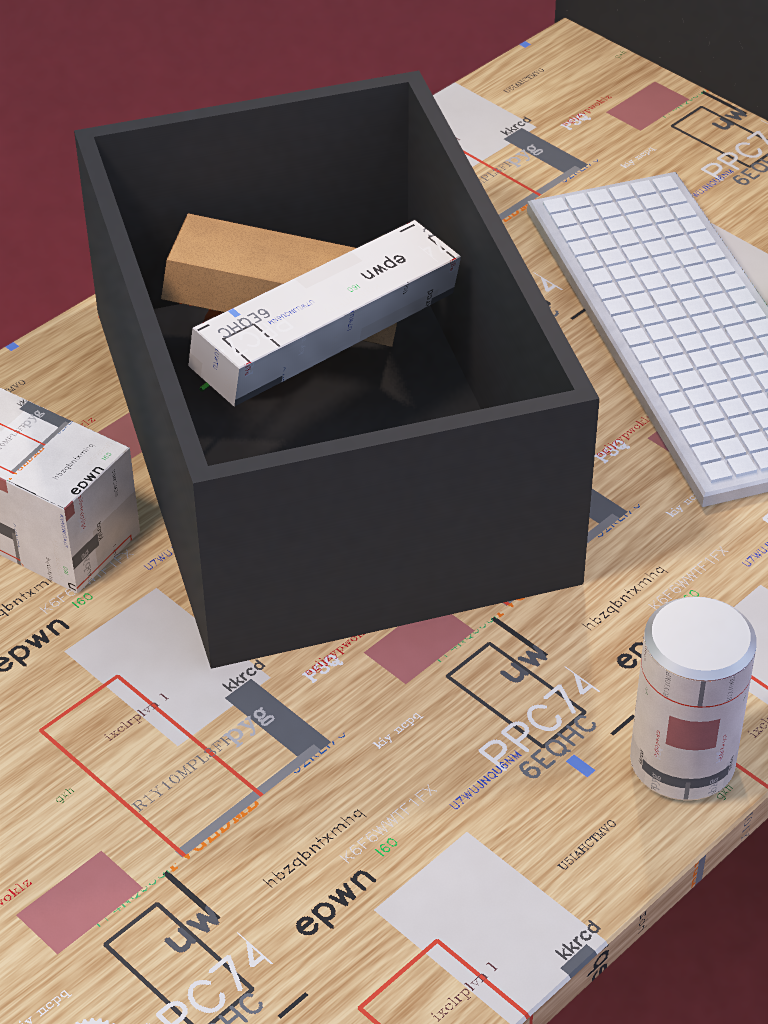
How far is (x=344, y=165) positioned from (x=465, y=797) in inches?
20.94

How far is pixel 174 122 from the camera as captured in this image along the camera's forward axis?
1.560m

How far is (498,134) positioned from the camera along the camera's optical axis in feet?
6.029

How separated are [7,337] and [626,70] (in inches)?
44.17

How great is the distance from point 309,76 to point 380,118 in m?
1.613

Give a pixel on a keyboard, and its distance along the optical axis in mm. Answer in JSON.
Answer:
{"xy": [672, 322], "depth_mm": 1635}

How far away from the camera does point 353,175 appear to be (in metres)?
1.639

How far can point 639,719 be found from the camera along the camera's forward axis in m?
1.315

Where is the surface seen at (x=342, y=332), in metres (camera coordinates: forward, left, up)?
(1.466, 0.028, 0.122)

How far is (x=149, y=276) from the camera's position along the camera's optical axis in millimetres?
1649

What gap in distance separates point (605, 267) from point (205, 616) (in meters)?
0.492

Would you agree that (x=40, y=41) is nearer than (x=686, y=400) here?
No

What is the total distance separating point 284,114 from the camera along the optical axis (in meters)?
1.583

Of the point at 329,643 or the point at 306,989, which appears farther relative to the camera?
the point at 329,643

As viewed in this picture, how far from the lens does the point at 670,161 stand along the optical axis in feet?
5.935

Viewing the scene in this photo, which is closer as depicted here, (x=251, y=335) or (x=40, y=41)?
(x=251, y=335)

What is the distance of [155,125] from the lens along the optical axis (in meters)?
1.558

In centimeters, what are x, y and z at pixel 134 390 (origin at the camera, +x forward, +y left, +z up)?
(152.2, 17.6, 8.6)
